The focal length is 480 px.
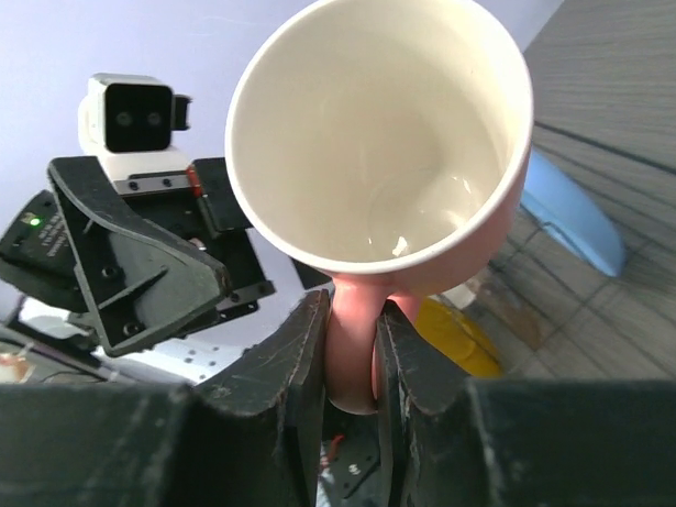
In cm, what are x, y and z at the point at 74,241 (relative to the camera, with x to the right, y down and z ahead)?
(-12.4, -0.6, 22.8)

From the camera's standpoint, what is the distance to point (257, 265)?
302 millimetres

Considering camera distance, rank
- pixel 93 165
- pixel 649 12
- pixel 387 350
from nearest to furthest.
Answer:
pixel 387 350, pixel 93 165, pixel 649 12

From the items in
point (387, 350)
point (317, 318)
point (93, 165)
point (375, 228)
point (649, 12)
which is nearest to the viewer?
point (387, 350)

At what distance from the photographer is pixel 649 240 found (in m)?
0.405

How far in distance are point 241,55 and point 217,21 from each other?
54 millimetres

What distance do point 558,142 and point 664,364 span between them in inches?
12.45

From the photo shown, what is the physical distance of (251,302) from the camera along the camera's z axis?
0.289 meters

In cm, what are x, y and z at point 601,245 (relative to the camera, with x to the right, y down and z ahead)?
(18.2, -0.5, 31.7)

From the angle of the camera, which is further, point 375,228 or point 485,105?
point 375,228

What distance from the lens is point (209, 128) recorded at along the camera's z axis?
0.726 m

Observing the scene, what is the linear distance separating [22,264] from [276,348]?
273mm

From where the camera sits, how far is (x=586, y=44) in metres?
0.630

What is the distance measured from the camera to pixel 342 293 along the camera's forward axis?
0.129m

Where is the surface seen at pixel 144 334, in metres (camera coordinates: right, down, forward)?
(-0.085, 0.036, 0.213)

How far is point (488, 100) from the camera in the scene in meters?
0.131

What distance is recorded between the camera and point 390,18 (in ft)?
0.441

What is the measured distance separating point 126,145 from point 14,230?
0.283 feet

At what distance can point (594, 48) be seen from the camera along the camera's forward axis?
2.008 feet

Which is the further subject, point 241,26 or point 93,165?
point 241,26

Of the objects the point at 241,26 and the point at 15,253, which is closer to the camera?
the point at 15,253

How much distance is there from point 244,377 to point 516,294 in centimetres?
45.9

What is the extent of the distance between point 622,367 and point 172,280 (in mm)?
346
